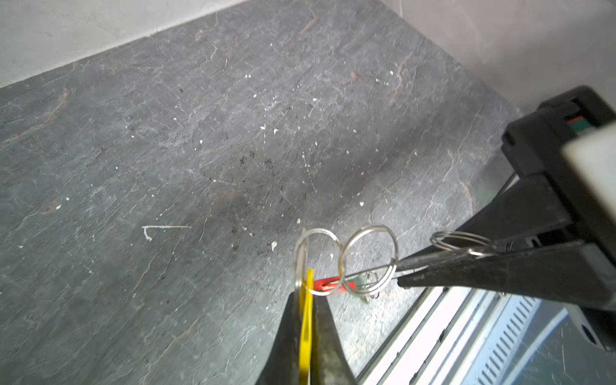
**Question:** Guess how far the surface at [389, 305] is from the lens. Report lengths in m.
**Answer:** 0.314 m

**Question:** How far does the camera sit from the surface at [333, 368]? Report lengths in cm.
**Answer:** 6.1 cm

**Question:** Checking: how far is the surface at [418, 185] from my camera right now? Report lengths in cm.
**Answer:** 39.7 cm

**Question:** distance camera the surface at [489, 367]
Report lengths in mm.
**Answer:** 294 mm

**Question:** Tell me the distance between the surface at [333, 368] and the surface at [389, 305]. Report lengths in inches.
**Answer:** 11.9 in

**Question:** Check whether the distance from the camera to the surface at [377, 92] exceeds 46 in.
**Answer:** No

